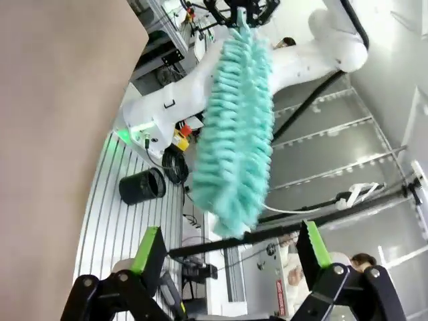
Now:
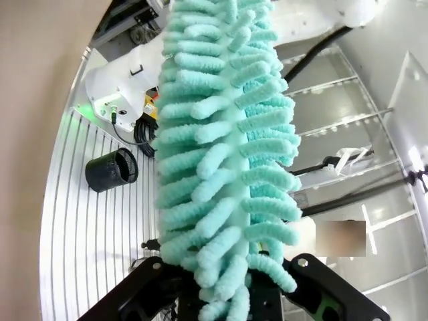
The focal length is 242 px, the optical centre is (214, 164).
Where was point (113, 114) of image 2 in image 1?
[146, 140]
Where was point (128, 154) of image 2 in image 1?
[158, 173]
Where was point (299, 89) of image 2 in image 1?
[316, 131]
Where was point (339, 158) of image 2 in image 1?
[350, 192]
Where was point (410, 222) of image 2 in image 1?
[425, 258]
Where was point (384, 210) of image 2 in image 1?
[399, 247]
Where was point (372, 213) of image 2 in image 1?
[388, 251]
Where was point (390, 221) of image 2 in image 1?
[405, 258]
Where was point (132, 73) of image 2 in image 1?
[165, 106]
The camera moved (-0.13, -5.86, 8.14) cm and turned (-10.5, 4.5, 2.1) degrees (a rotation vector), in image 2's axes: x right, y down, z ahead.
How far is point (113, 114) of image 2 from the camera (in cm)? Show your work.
Same point in image 1: (146, 140)
Lens distortion: too large to triangulate
Estimated depth ≈ 57.7 cm
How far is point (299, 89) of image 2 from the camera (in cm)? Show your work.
Same point in image 1: (316, 131)
Lens distortion: too large to triangulate
Estimated depth ≈ 282.4 cm
